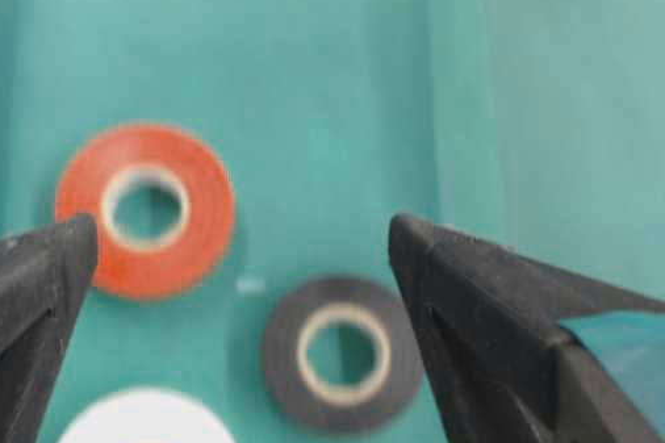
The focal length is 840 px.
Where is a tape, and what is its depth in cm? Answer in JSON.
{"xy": [167, 426], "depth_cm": 33.3}
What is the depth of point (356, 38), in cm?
40.2
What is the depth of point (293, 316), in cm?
34.6
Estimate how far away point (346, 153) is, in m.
0.386
